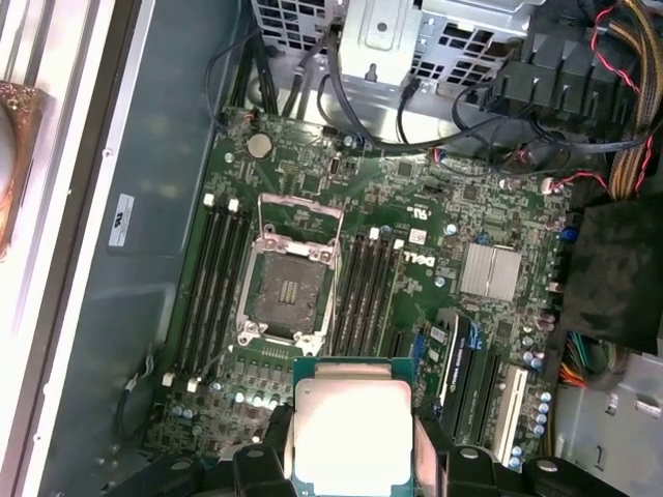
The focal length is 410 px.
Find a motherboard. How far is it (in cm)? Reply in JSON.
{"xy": [333, 247], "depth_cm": 33.3}
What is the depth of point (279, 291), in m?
0.34
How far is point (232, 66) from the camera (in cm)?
35.2
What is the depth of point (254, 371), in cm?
33.3
